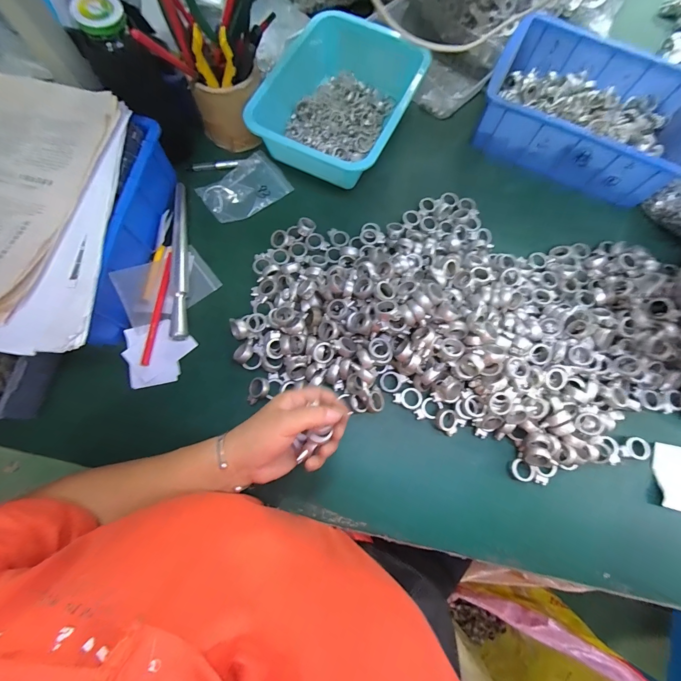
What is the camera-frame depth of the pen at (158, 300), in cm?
40.8
